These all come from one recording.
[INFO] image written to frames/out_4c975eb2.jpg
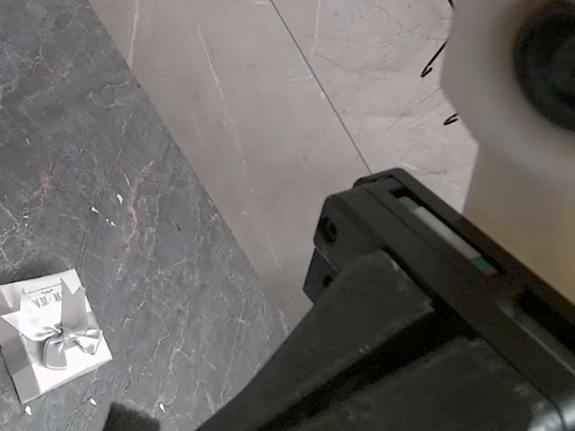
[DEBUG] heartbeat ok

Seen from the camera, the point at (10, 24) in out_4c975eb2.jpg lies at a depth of 45.3 centimeters.
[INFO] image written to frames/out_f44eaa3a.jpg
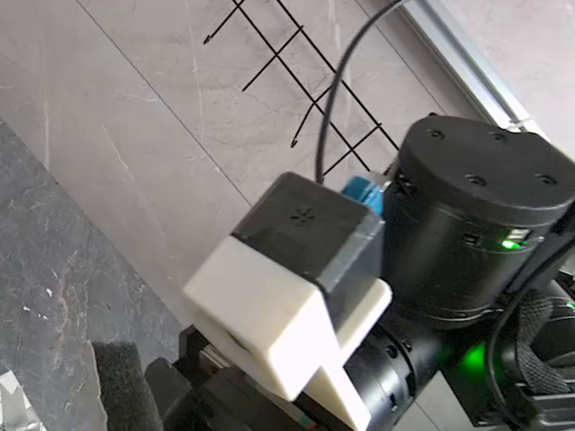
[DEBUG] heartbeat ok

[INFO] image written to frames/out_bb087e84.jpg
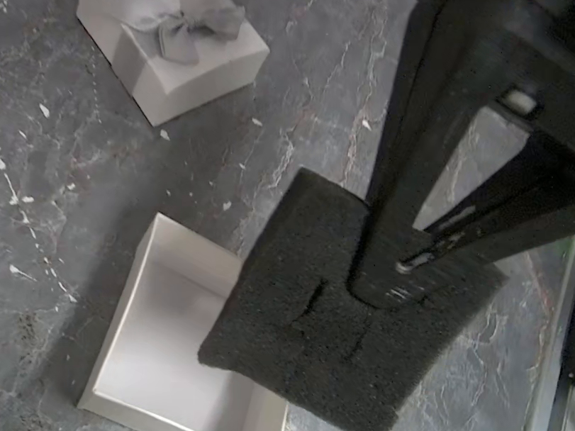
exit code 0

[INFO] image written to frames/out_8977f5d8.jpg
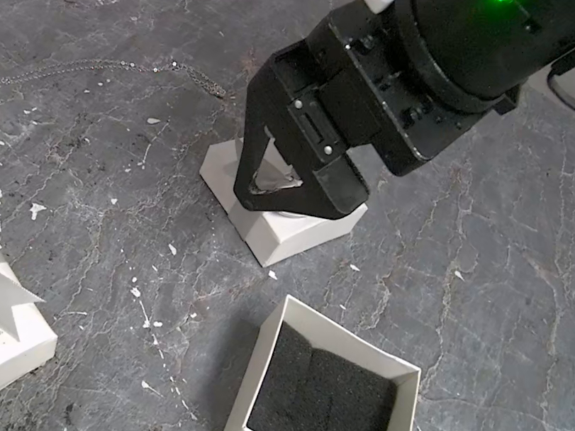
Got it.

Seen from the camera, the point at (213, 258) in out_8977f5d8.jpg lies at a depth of 28.1 centimeters.
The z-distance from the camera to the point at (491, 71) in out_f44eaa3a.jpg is 65.4 centimeters.
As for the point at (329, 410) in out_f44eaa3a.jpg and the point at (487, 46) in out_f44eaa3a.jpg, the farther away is the point at (487, 46) in out_f44eaa3a.jpg.
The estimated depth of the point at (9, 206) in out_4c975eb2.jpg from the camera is 34.5 centimeters.
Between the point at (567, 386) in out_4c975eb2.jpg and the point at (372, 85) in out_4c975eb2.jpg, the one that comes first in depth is the point at (567, 386) in out_4c975eb2.jpg.
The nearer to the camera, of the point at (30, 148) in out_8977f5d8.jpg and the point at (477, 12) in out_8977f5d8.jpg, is the point at (477, 12) in out_8977f5d8.jpg.
